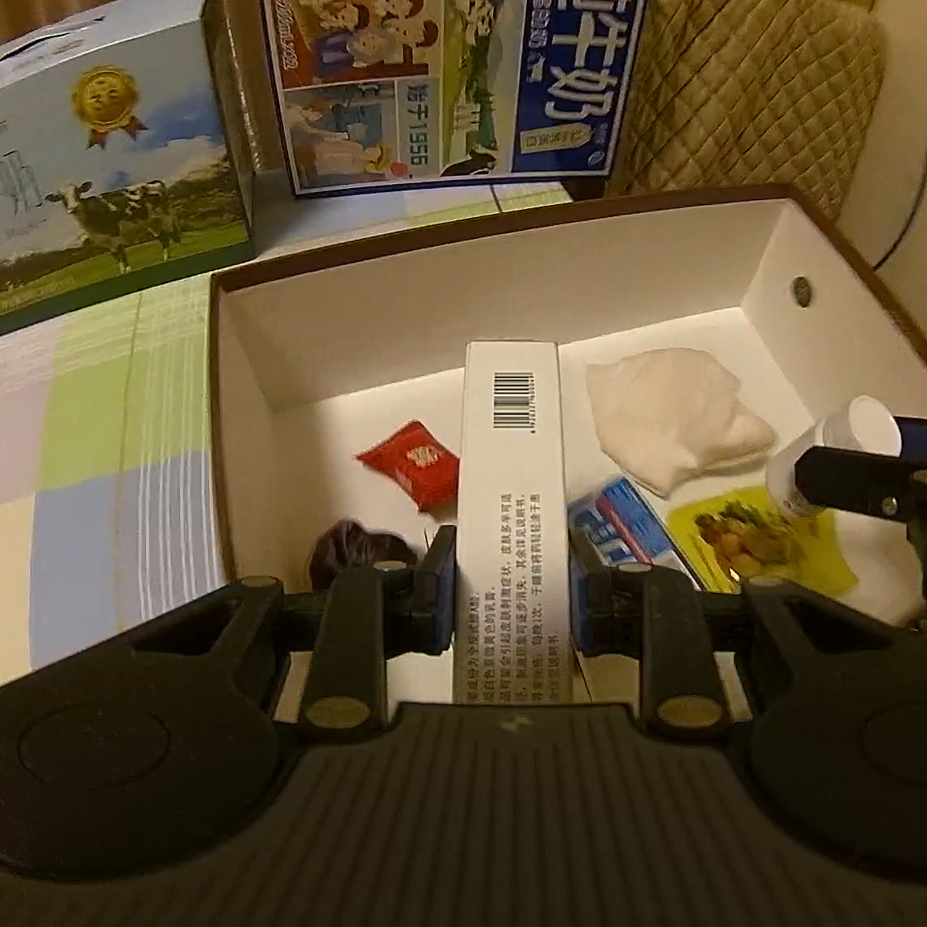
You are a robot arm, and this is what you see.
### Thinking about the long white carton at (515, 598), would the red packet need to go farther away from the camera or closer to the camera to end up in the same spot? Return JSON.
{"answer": "closer"}

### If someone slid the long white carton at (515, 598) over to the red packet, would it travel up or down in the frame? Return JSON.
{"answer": "up"}

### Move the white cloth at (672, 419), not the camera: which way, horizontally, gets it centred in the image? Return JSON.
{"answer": "left"}

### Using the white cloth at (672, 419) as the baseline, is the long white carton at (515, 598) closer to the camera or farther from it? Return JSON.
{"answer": "closer"}

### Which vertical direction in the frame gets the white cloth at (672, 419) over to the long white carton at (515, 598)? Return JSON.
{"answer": "down"}

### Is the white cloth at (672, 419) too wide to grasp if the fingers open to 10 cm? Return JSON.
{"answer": false}

